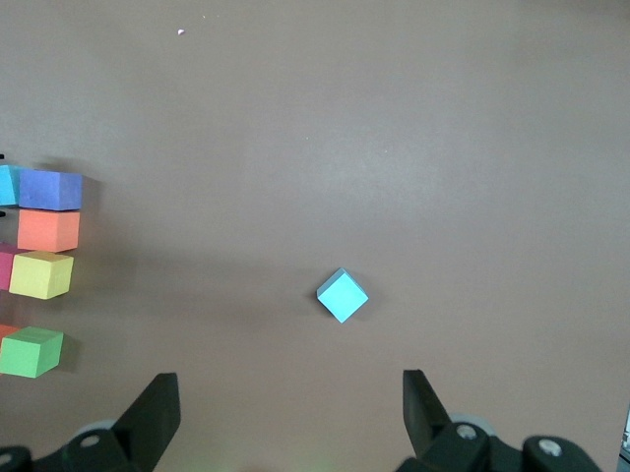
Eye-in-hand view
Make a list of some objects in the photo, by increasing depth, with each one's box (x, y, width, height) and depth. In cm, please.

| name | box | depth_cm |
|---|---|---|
| blue cube | [0, 165, 22, 41] | 57.7 |
| blue cube | [19, 169, 64, 42] | 58.7 |
| orange cube | [18, 209, 62, 44] | 59.5 |
| yellow cube | [9, 251, 65, 49] | 60.2 |
| magenta cube | [0, 243, 28, 47] | 61.0 |
| green cube | [0, 326, 63, 53] | 61.1 |
| blue cube | [317, 268, 51, 55] | 61.6 |
| orange cube | [0, 324, 20, 28] | 64.9 |

